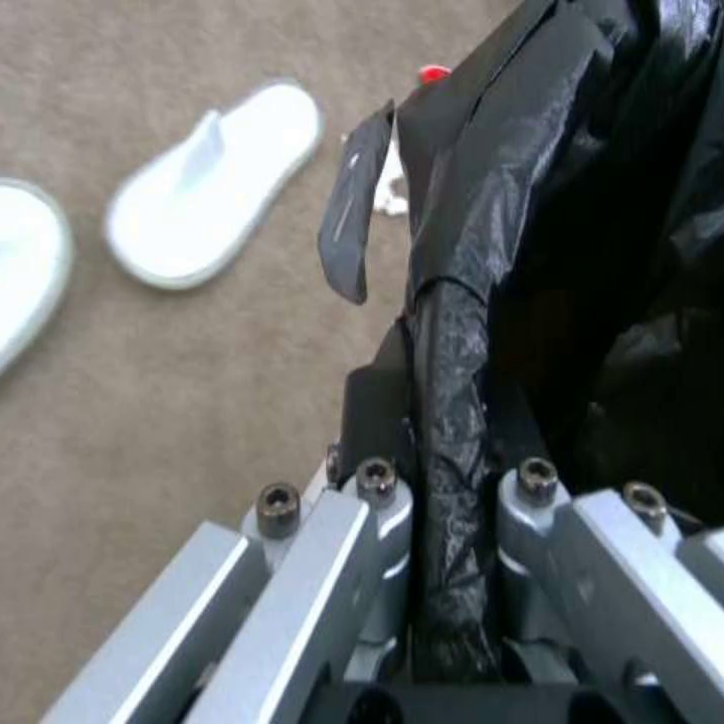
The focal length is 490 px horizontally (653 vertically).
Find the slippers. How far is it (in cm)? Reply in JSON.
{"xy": [209, 186], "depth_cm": 45.8}
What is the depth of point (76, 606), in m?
0.34
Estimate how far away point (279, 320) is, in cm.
47.6
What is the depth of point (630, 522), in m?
0.08
